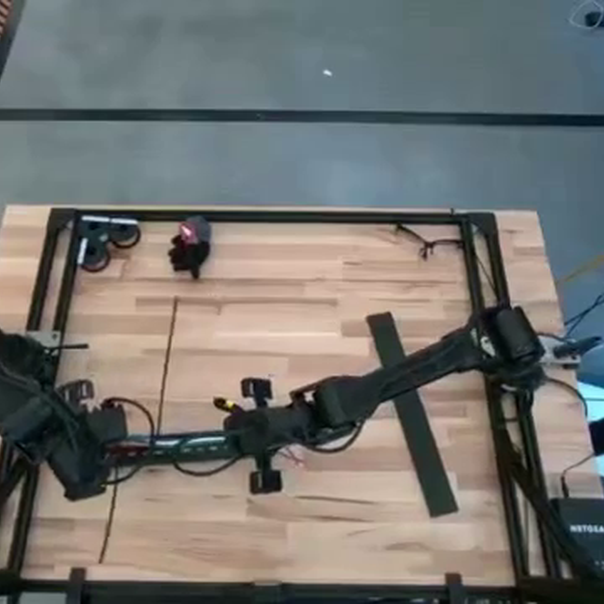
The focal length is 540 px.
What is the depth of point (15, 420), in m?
0.651
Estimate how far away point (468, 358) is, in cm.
66.6
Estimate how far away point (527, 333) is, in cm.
69.2
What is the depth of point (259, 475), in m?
0.818
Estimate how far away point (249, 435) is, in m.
0.738
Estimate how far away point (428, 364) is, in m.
0.689
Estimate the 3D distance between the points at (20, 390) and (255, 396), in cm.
35.5
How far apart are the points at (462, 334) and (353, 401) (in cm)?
16.7
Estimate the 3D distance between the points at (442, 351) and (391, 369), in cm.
7.0
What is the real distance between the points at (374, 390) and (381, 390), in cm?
0.9
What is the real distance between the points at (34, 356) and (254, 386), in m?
0.381
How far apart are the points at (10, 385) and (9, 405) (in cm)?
2.5
